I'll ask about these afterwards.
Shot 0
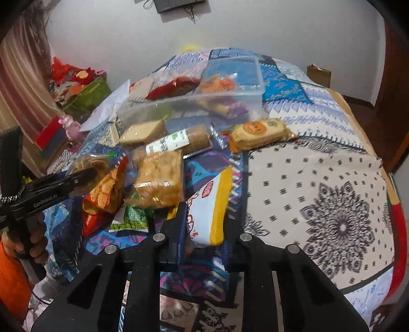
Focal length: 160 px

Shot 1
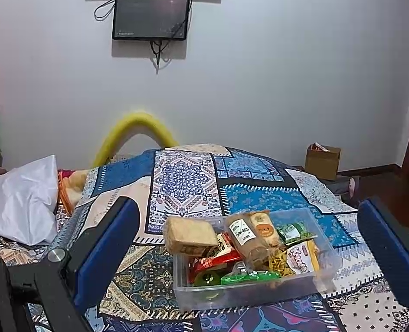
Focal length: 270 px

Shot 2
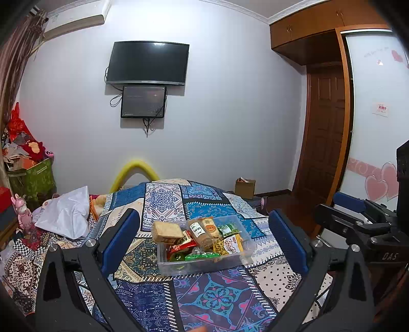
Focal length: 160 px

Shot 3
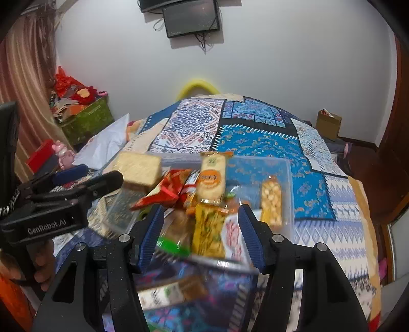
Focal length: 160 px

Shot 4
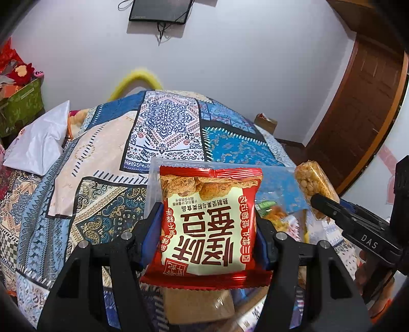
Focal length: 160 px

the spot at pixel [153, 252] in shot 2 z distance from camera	40.1cm.
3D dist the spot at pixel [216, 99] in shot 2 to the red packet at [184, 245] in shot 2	140.9cm.
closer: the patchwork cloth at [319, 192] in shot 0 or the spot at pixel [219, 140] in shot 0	The patchwork cloth at [319, 192] in shot 0.
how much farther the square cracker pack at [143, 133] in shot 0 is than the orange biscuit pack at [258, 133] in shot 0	4.7cm.
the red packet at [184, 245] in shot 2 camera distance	36.0cm.
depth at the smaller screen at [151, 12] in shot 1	115.1cm.
